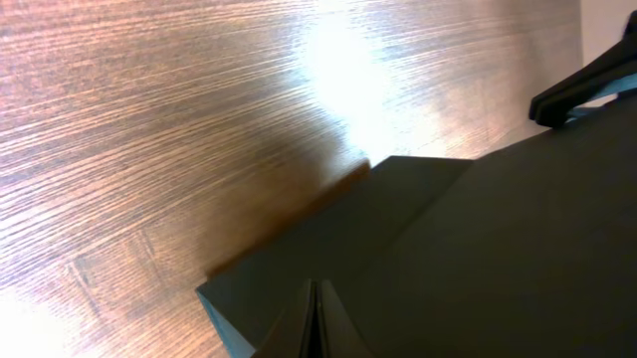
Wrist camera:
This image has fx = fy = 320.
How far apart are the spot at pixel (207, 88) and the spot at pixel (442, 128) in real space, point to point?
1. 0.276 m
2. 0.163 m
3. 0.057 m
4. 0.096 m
1.
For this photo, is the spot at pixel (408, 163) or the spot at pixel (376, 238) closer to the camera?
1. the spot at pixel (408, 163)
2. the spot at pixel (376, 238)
2.
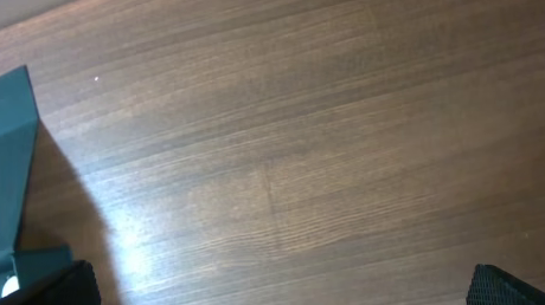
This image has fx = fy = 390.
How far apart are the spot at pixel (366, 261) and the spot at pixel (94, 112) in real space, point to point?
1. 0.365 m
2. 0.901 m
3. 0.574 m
1.
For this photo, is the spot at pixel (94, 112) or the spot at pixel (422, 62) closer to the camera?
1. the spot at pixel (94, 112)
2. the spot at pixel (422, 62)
2.
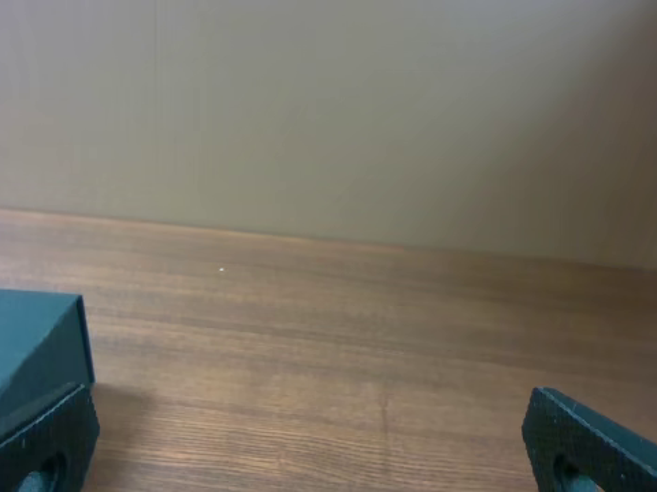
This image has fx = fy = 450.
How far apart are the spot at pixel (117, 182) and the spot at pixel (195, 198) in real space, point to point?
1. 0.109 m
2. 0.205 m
1.
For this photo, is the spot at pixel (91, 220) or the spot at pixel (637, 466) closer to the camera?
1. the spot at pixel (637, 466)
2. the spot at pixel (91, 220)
1.
